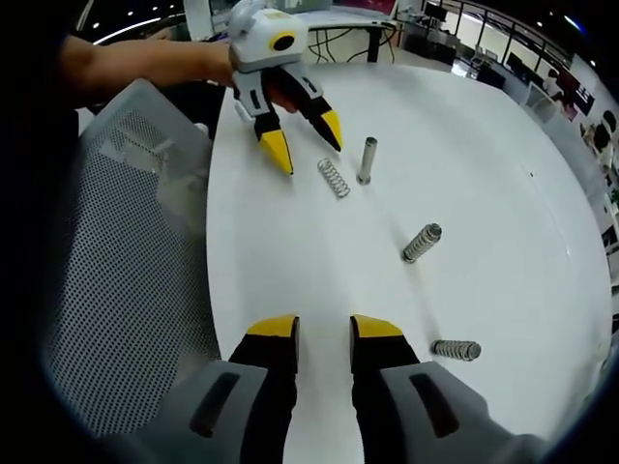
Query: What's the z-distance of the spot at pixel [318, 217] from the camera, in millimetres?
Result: ~204 mm
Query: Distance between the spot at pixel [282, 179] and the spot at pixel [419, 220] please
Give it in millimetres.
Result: ~158 mm
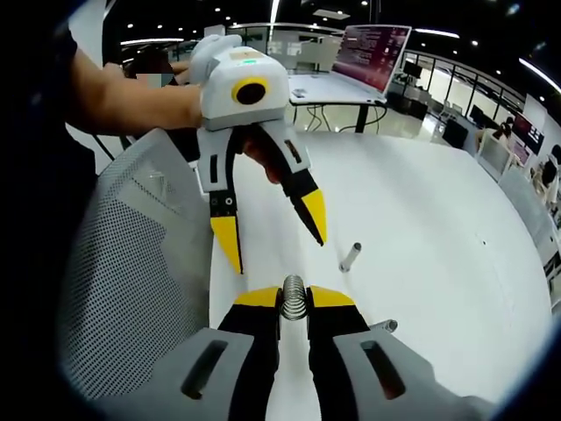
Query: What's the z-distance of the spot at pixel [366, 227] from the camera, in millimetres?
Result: ~292 mm
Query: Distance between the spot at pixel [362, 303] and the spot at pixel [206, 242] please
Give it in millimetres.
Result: ~251 mm
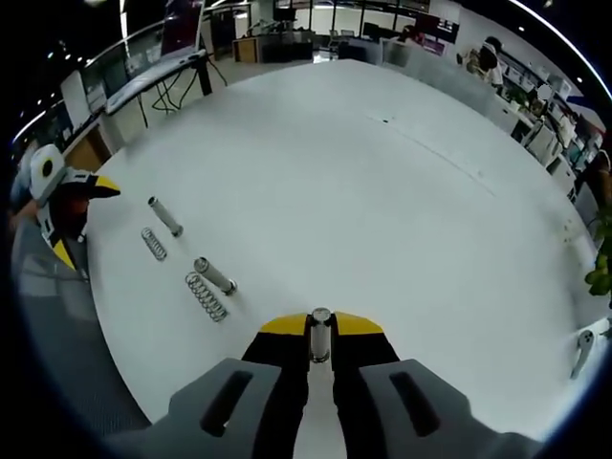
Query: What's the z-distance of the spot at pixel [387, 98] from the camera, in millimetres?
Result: ~434 mm
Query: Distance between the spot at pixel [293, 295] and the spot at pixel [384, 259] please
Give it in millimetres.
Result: ~94 mm
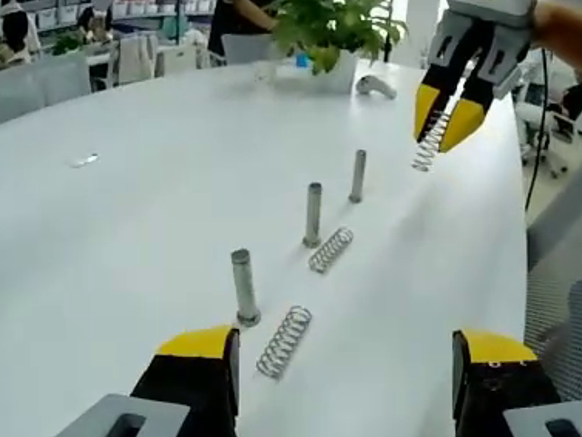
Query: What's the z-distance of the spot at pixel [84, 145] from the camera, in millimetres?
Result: ~486 mm
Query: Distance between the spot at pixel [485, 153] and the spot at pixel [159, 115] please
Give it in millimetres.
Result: ~660 mm
